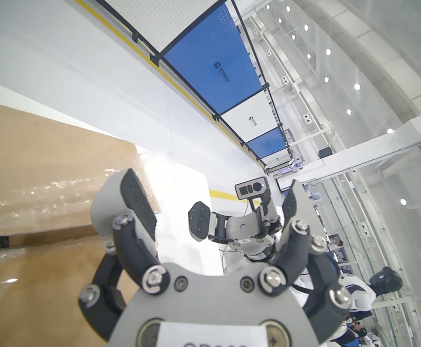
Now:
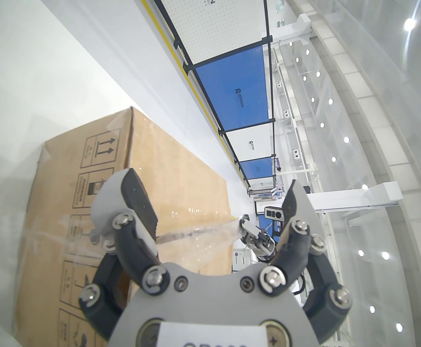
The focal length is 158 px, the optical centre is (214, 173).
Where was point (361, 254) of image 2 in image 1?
[404, 203]
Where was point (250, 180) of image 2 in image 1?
[263, 159]
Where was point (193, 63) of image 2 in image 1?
[159, 51]
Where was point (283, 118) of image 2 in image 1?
[282, 86]
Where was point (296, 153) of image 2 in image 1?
[306, 117]
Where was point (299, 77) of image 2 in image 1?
[287, 37]
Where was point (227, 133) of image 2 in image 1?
[223, 116]
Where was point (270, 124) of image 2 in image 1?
[265, 91]
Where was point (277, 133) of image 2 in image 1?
[281, 102]
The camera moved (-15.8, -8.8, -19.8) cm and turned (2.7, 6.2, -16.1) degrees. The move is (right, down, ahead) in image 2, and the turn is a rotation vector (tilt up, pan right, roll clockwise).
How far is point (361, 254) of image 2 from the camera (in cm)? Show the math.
Match in image 1: (404, 203)
Lens distortion: too large to triangulate
Estimated depth ≈ 537.4 cm
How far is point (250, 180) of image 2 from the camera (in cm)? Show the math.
Match in image 1: (263, 159)
Lens distortion: small
Corrected for the turn = (263, 159) rotated by (-2.7, -6.2, 16.1) degrees = (246, 178)
Parallax in x = 246 − 250 = -4 px, too small to triangulate
Estimated depth ≈ 588.9 cm
